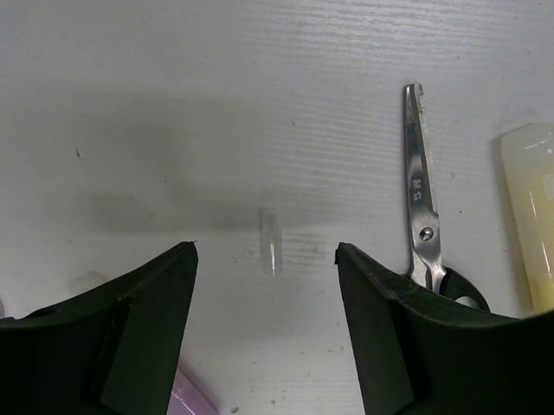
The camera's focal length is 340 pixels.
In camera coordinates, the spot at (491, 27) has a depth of fourteen centimetres.
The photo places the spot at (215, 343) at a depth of nineteen centimetres.
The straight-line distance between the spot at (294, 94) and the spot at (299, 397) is eighteen centimetres.
